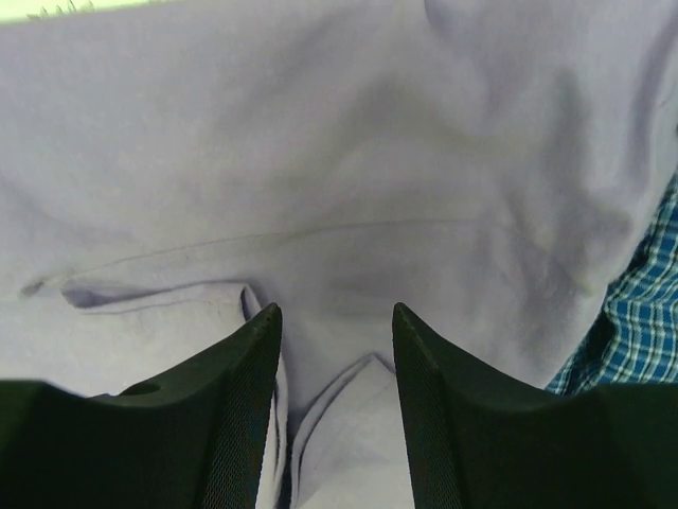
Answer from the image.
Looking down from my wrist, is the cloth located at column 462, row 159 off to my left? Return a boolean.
false
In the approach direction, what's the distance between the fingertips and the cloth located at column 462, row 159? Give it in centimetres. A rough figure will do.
4
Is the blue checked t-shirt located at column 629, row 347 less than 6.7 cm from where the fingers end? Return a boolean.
false
